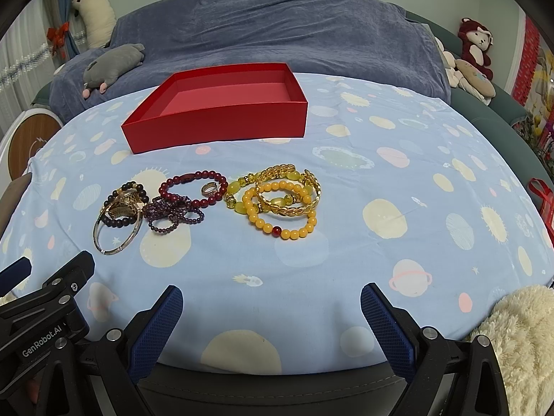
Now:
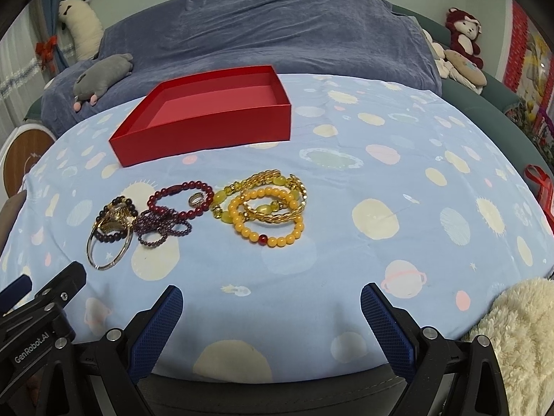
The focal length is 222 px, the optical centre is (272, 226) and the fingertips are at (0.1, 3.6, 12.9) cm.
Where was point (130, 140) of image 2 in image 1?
[142, 127]
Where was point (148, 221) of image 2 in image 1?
[159, 207]
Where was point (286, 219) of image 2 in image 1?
[300, 213]
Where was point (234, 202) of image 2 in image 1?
[248, 194]
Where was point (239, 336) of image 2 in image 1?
[249, 326]
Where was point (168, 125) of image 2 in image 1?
[181, 114]
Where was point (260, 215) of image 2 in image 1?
[274, 207]
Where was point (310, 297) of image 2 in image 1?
[320, 291]
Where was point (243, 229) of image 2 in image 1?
[257, 220]
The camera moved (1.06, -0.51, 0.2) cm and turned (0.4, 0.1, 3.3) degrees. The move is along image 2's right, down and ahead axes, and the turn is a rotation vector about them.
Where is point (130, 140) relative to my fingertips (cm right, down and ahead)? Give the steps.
Same point in image 1: (142, 127)
Lens distortion: too large to triangulate
Depth by eye: about 22.5 cm
Right of the camera: about -18.0 cm
Down from the camera: about -11.0 cm
Offset = (right, down, depth) - fingertips = (-18.0, -11.0, 22.5) - (0.1, 3.6, 12.9) = (-18.1, -14.6, 9.6) cm
Between the fingers? no
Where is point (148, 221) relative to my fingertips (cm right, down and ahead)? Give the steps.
Same point in image 1: (159, 207)
Lens distortion: too large to triangulate
Depth by eye: about 18.9 cm
Right of the camera: about -11.9 cm
Down from the camera: about -0.5 cm
Offset = (right, down, depth) - fingertips = (-11.9, -0.5, 18.9) - (0.1, 3.6, 12.9) = (-12.0, -4.1, 6.0) cm
Between the fingers? no
